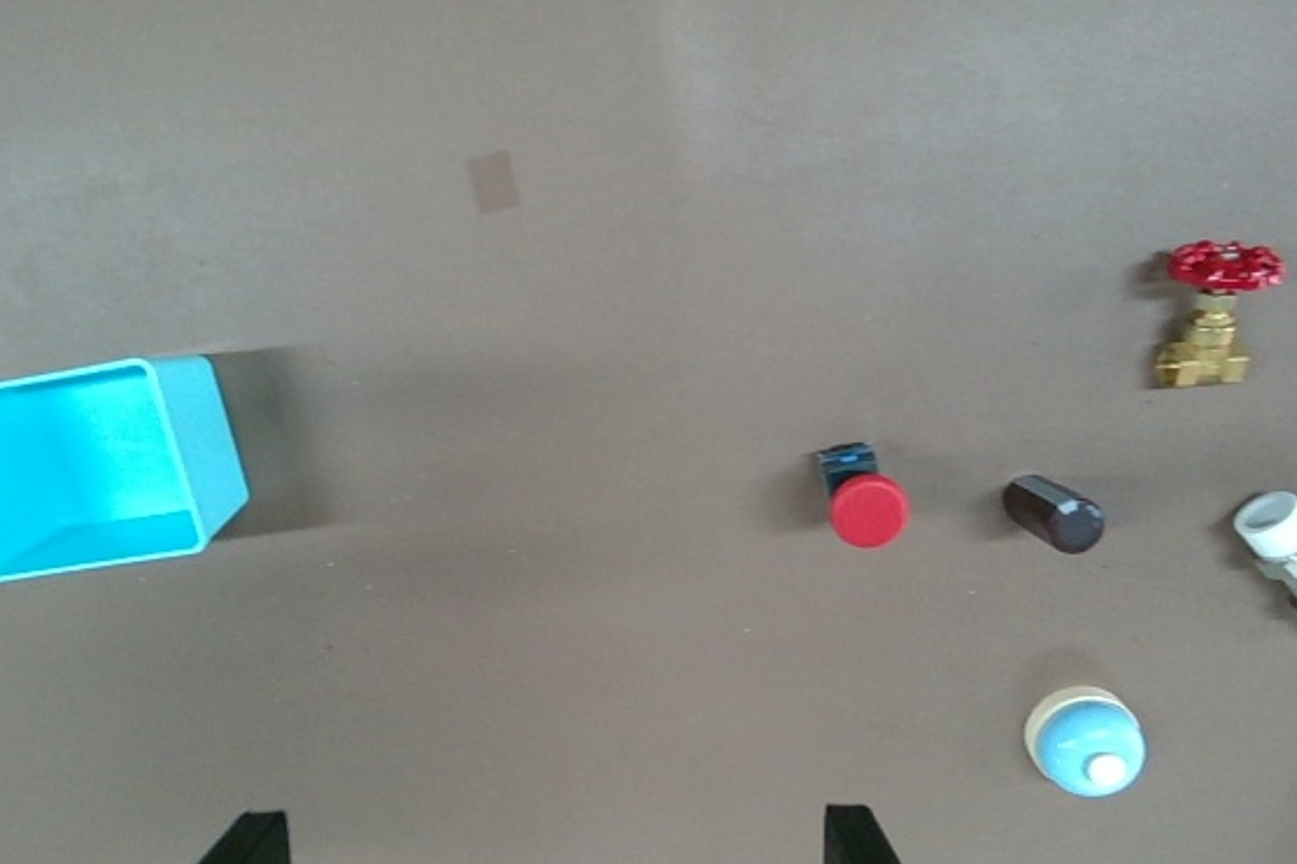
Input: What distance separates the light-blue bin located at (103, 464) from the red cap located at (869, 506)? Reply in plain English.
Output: Straight line: 458 millimeters.
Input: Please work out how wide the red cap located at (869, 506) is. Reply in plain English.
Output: Roughly 38 millimeters.
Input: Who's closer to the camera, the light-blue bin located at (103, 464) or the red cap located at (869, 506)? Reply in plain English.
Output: The red cap sits closer.
